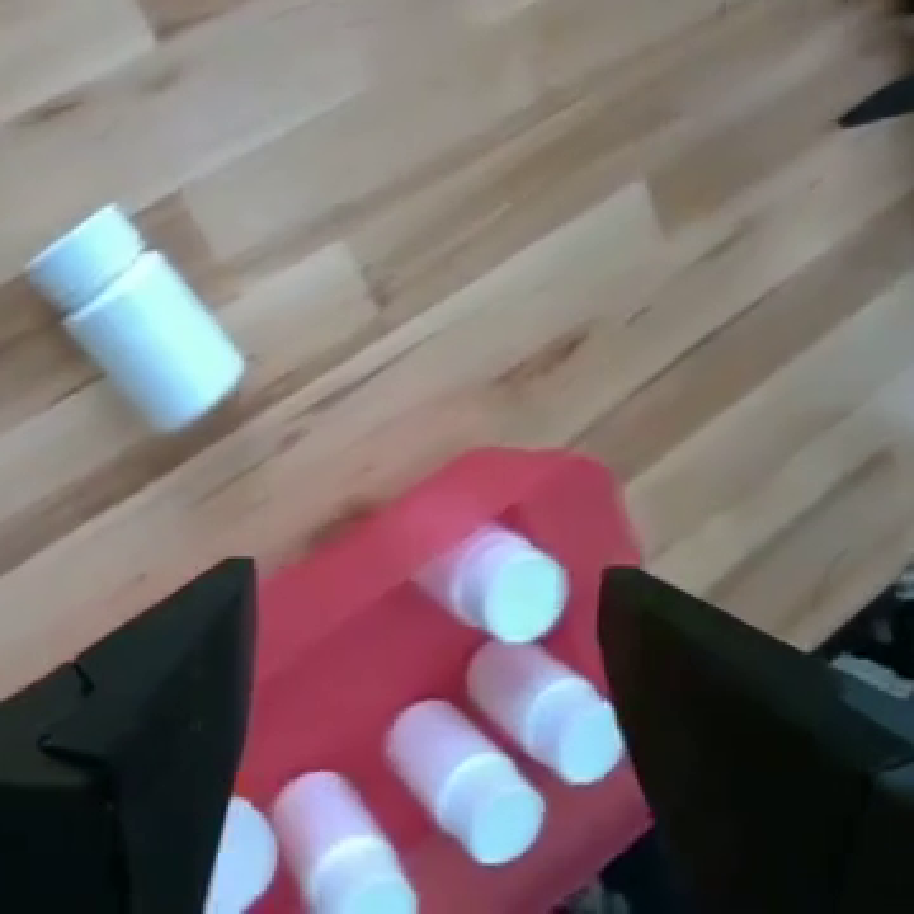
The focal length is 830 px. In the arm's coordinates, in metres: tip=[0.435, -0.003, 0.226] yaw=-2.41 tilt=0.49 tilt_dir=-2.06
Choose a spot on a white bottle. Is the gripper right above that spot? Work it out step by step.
White bottle: pixel (138, 318)
Going straight down, the gripper lands at: (129, 419)
Error right in the picture ≈ -0.003 m
Error up in the picture ≈ 0.037 m
Picture right, in the arm's axes = (cos(yaw), sin(yaw)) = (cos(-2.41), sin(-2.41)) = (-0.744, -0.668)
Picture up, in the arm's axes = (-sin(yaw), cos(yaw)) = (0.668, -0.744)
Move = error right · picture right + error up · picture up = -0.003 · (-0.744, -0.668) + 0.037 · (0.668, -0.744) = (0.027, -0.026) m
New position = tip + move = (0.435, -0.003) + (0.027, -0.026) = (0.462, -0.029) m
Length of the move = √(0.027² + (-0.026)²) = 0.037 m
Lined up (within 0.02 m)? 0.037 ≥ 0.02, so no
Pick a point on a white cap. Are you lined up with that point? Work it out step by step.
White cap: pixel (245, 861)
Going straight down, the gripper lands at: (129, 419)
Error right in the picture ≈ 0.020 m
Error up in the picture ≈ -0.154 m
Picture right, in the arm's axes = (cos(yaw), sin(yaw)) = (cos(-2.41), sin(-2.41)) = (-0.744, -0.668)
Picture up, in the arm's axes = (-sin(yaw), cos(yaw)) = (0.668, -0.744)
Move = error right · picture right + error up · picture up = 0.020 · (-0.744, -0.668) + (-0.154) · (0.668, -0.744) = (-0.118, 0.101) m
New position = tip + move = (0.435, -0.003) + (-0.118, 0.101) = (0.317, 0.098) m
Length of the move = √((-0.118)² + 0.101²) = 0.155 m
Lined up (within 0.02 m)? 0.155 ≥ 0.02, so no
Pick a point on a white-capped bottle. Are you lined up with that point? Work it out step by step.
White-capped bottle: pixel (531, 694)
Going straight down, the gripper lands at: (129, 419)
Error right in the picture ≈ 0.154 m
Error up in the picture ≈ -0.123 m
Picture right, in the arm's axes = (cos(yaw), sin(yaw)) = (cos(-2.41), sin(-2.41)) = (-0.744, -0.668)
Picture up, in the arm's axes = (-sin(yaw), cos(yaw)) = (0.668, -0.744)
Move = error right · picture right + error up · picture up = 0.154 · (-0.744, -0.668) + (-0.123) · (0.668, -0.744) = (-0.197, -0.011) m
New position = tip + move = (0.435, -0.003) + (-0.197, -0.011) = (0.238, -0.014) m
Length of the move = √((-0.197)² + (-0.011)²) = 0.197 m
Lined up (within 0.02 m)? 0.197 ≥ 0.02, so no
